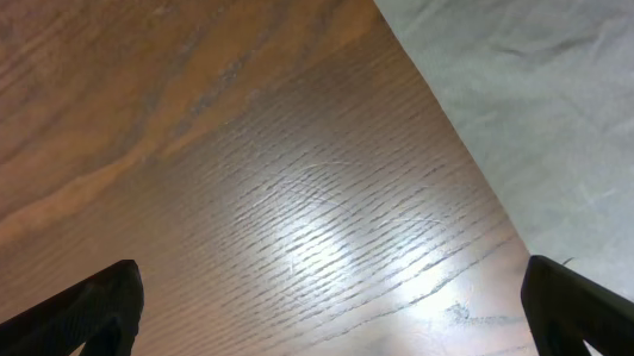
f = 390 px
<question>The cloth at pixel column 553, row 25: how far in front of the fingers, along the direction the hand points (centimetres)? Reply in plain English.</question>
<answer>In the pointing direction, the distance still to close between the jaws and the cloth at pixel column 553, row 25 is 13.0 centimetres.</answer>
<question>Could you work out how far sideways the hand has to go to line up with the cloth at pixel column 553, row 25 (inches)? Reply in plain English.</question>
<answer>The lateral move that lines the hand up with the cloth at pixel column 553, row 25 is 4.4 inches right.</answer>
